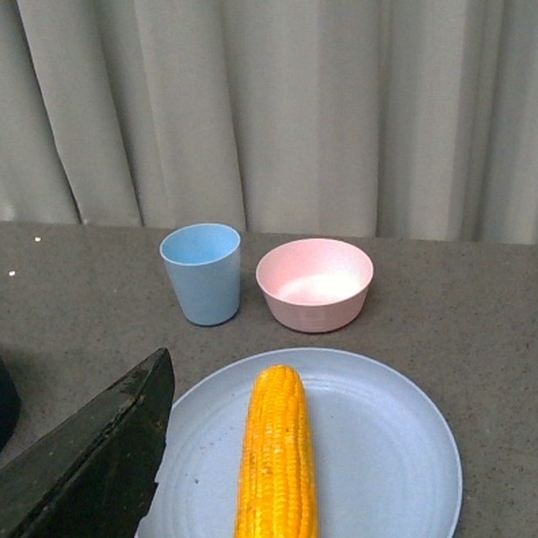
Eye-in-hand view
Prompt: Which direction, left or right, aligns the end effector with the corn @ (x=278, y=518)?
Response: Left.

Prompt: Along the approach axis only, how far from the fingertips to the corn @ (x=278, y=518)?
Response: 11.5 cm.

